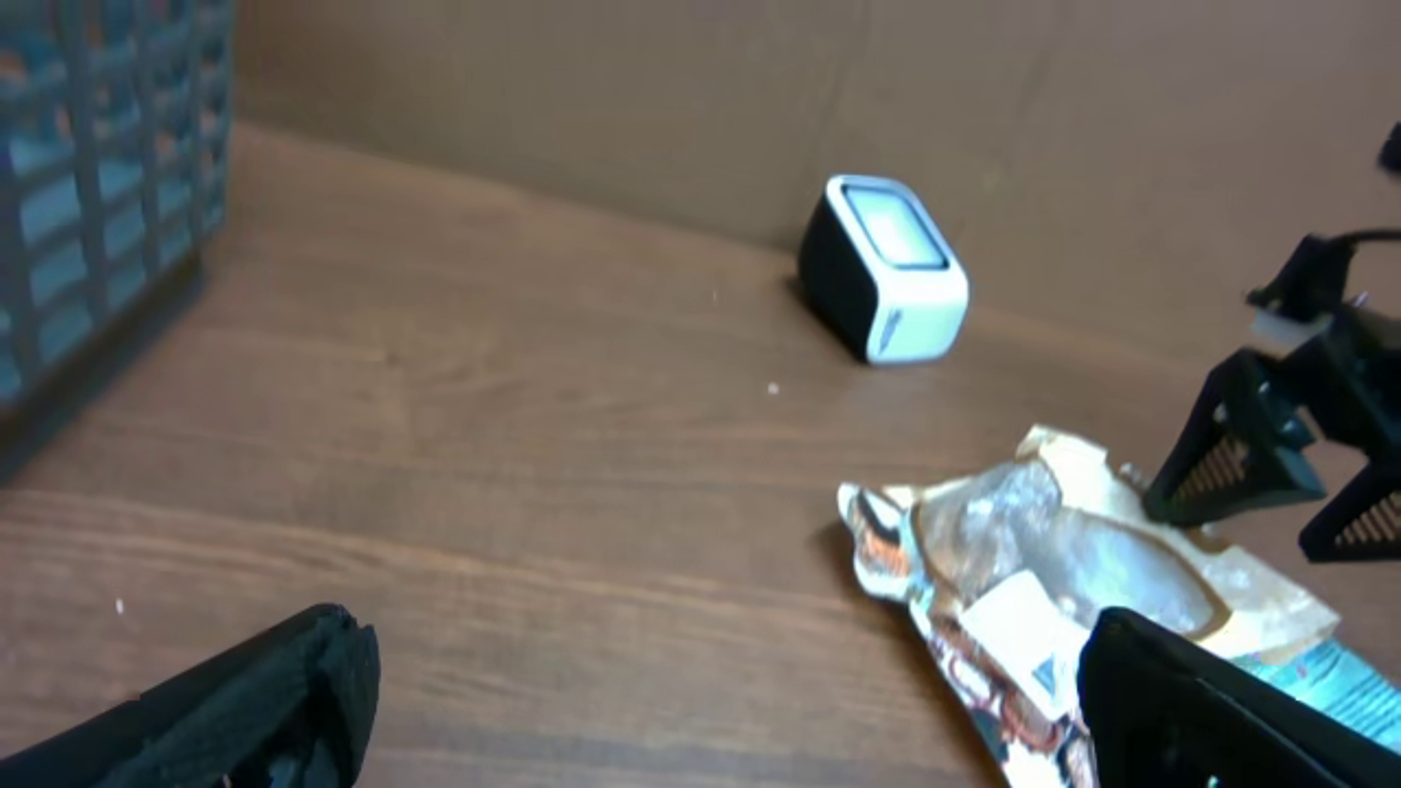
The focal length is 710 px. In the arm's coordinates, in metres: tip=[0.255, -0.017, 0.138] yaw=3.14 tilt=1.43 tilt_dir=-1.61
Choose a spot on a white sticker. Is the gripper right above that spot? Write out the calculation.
White sticker: pixel (1014, 620)
Going straight down, the gripper lands: below the picture
Offset right in the picture ≈ 0.164 m
Offset up in the picture ≈ 0.125 m
Picture right, in the arm's axes = (cos(yaw), sin(yaw)) = (cos(3.14), sin(3.14)) = (-1.000, 0.002)
Picture up, in the arm's axes = (-sin(yaw), cos(yaw)) = (-0.002, -1.000)
Move = offset right · picture right + offset up · picture up = 0.164 · (-1.000, 0.002) + 0.125 · (-0.002, -1.000) = (-0.164, -0.125) m
New position = tip + move = (0.255, -0.017) + (-0.164, -0.125) = (0.091, -0.142) m
Length of the move = √((-0.164)² + (-0.125)²) = 0.206 m
Lined up (within 0.02 m)? 0.206 ≥ 0.02, so no
